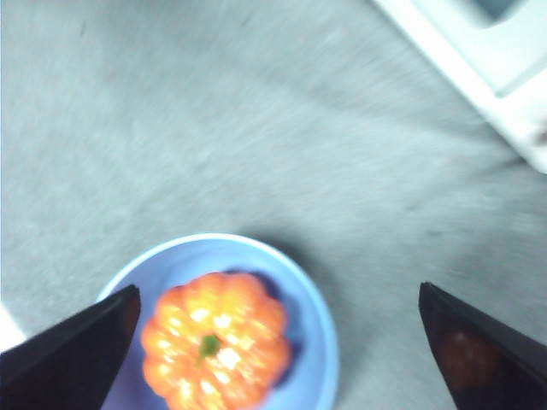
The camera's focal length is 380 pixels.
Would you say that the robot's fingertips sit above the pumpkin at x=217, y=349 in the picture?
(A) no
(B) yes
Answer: (B)
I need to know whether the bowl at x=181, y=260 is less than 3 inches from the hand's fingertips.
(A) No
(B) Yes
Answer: (A)
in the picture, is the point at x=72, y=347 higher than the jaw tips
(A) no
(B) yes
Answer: (A)
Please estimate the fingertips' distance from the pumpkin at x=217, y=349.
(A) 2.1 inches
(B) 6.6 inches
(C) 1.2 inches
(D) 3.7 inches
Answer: (D)
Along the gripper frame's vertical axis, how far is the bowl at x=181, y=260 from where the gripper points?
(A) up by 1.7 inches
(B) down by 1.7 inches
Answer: (B)
